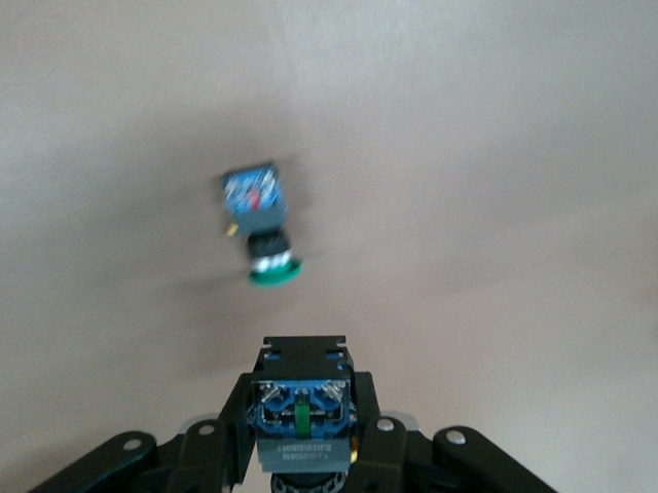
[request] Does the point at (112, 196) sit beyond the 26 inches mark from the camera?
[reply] No.
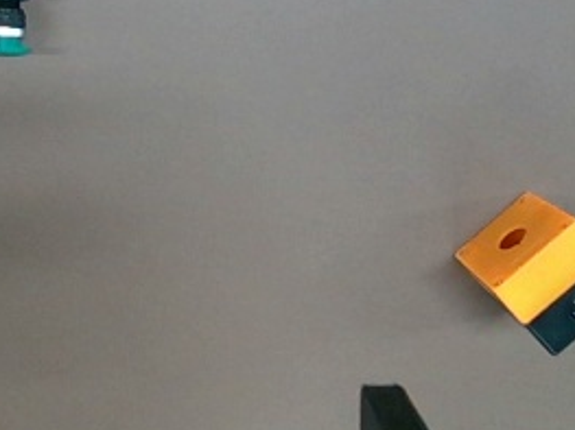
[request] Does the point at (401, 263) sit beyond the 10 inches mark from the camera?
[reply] Yes.
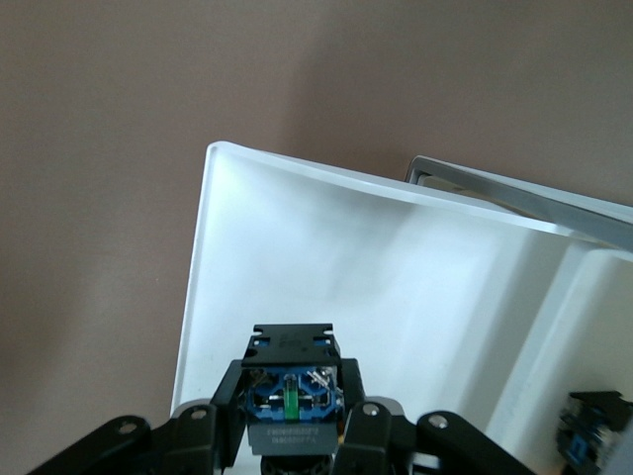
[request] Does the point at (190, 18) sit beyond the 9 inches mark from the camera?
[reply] Yes.
